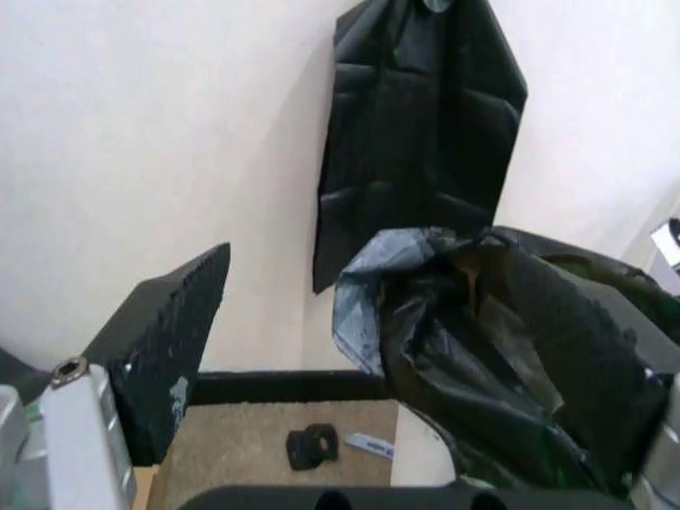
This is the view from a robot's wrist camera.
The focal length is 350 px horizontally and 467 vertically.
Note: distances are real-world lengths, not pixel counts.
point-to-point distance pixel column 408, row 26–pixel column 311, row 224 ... 248 millimetres
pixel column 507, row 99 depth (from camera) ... 477 millimetres
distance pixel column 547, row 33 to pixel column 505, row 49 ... 128 millimetres
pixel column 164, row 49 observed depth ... 429 millimetres
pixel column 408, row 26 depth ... 445 millimetres
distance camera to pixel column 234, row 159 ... 489 millimetres
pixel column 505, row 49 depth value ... 467 millimetres
